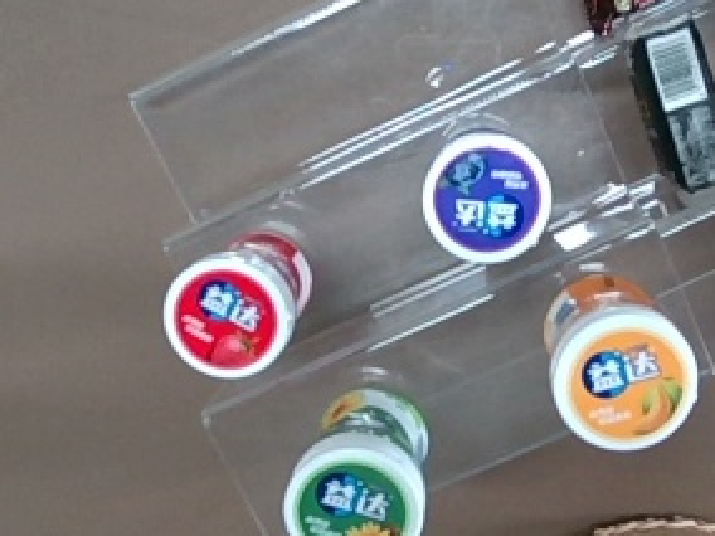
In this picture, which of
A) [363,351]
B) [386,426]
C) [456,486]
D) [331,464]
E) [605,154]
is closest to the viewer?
[331,464]

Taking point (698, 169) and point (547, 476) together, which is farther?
point (547, 476)

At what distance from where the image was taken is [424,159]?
561 mm

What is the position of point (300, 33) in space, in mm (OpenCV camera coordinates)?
(-30, -128, 560)

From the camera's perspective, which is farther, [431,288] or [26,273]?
[26,273]

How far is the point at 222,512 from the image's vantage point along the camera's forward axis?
24.37 inches

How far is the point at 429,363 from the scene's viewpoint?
50.9 cm

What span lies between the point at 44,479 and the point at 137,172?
0.198m

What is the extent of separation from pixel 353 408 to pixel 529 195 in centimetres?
13.4

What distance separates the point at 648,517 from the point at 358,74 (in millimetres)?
313

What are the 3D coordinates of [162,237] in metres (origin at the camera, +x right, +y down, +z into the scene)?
(-0.111, -0.017, 0.593)

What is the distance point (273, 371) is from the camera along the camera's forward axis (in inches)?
21.32

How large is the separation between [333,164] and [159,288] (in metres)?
0.127

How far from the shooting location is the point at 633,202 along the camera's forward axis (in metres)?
0.538

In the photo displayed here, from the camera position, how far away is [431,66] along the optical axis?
21.84 inches

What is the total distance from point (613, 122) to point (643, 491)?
0.222 metres

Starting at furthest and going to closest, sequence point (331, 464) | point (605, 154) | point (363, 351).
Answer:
point (605, 154)
point (363, 351)
point (331, 464)

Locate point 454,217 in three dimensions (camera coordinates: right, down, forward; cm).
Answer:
(3.9, -2.0, 39.8)

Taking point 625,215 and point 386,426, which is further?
point 625,215

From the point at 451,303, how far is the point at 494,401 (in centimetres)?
5.5

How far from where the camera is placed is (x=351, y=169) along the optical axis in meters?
0.565

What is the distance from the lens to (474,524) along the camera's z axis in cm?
60.1

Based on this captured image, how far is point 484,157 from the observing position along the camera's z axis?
0.391 meters
